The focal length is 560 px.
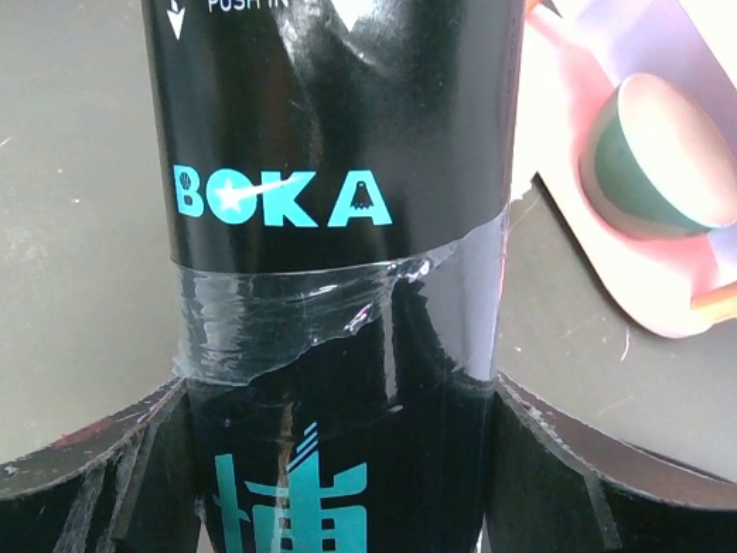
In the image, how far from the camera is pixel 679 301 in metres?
0.525

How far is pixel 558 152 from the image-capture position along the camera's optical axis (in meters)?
0.522

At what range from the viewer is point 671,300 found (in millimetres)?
521

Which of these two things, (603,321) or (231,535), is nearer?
(231,535)

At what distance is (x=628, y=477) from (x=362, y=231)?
0.051 metres

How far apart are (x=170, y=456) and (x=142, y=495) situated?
1.5 centimetres

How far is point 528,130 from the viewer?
0.528 metres

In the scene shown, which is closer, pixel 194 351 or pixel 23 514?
pixel 23 514

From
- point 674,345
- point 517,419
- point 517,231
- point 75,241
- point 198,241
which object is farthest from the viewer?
point 674,345

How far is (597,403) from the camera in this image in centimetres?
45.7

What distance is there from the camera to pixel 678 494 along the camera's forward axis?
6.8 cm

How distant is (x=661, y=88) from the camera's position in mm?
506

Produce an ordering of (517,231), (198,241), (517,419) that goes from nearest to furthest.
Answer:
(198,241)
(517,419)
(517,231)

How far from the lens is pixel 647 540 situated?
0.064m

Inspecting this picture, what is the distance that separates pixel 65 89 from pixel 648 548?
0.392 metres

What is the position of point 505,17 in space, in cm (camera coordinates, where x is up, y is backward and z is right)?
(3.9, -8.4, 2.0)

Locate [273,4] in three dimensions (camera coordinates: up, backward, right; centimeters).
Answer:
(3.5, -7.2, -1.2)

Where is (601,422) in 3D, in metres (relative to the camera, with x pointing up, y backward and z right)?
(-0.120, -0.451, 0.192)

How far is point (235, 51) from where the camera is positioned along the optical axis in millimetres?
74

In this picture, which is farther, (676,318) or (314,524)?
(676,318)

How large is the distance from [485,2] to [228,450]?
0.269 feet

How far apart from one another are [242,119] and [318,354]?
0.119 feet

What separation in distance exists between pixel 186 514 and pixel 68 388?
0.204 metres
